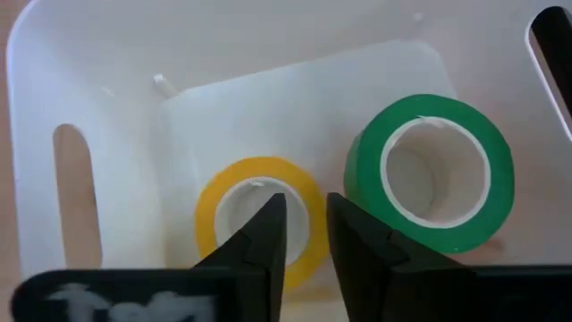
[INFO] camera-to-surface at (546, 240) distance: 116mm.
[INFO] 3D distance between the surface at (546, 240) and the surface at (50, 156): 188mm.
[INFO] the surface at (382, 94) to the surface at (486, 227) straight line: 93mm.
